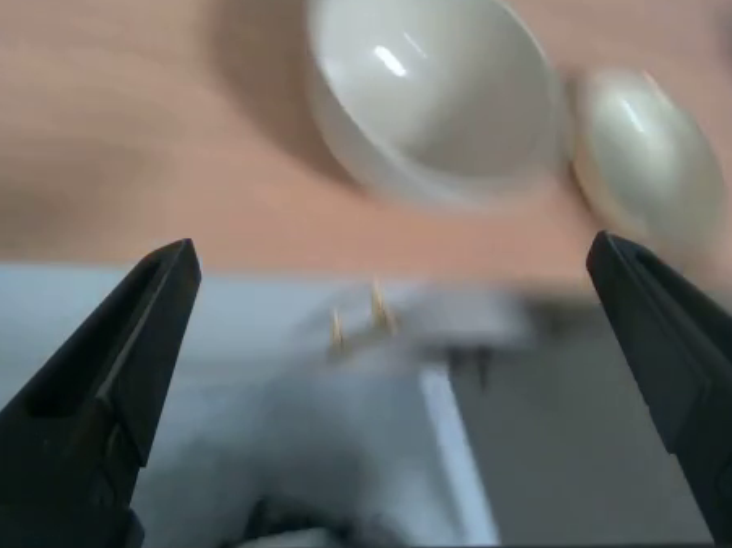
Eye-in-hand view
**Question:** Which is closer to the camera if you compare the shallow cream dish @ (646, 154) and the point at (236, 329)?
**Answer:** The shallow cream dish @ (646, 154).

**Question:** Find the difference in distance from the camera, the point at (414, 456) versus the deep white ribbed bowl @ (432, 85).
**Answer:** About 79.3 cm.

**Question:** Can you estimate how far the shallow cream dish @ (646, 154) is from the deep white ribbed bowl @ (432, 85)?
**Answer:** About 17.4 cm.

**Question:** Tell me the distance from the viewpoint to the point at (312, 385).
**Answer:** About 102.7 cm.

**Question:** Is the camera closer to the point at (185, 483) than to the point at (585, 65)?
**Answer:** No.

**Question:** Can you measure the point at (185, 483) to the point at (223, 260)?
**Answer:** About 77.1 cm.

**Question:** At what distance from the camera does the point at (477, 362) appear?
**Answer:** About 87.4 cm.

